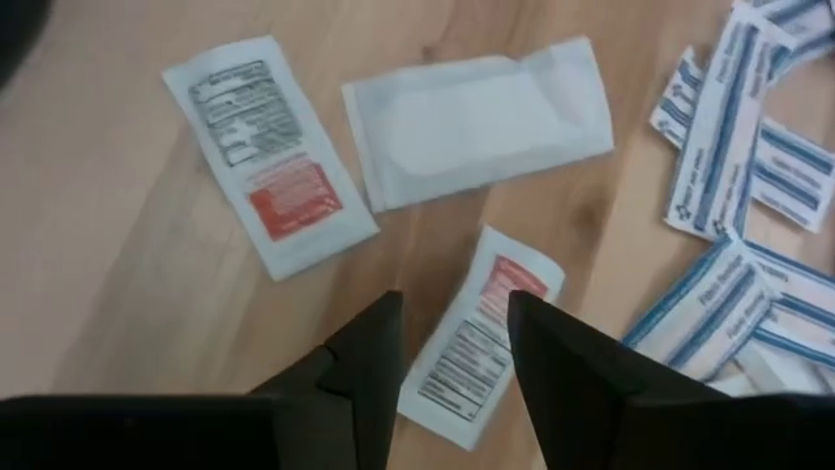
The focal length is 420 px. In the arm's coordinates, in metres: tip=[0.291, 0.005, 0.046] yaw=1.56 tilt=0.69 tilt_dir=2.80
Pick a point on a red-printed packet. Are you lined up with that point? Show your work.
Red-printed packet: at (476, 342)
Spot straight below the gripper: (439, 320)
Error right in the image: about 0.013 m
Error up in the image: about -0.006 m
Image right, in the arm's axes = (cos(yaw), sin(yaw)) = (cos(1.56), sin(1.56)) = (0.011, 1.000)
Image up, in the arm's axes = (-sin(yaw), cos(yaw)) = (-1.000, 0.011)
Move = error right * image right + error up * image up = 0.013 * (0.011, 1.000) + (-0.006) * (-1.000, 0.011) = (0.006, 0.013) m
Target = tip + move = (0.291, 0.005) + (0.006, 0.013) = (0.297, 0.018) m
Distance to move = sqrt(0.006^2 + 0.013^2) = 0.014 m
Lined up (within 0.02 m)? 0.014 < 0.02, so yes
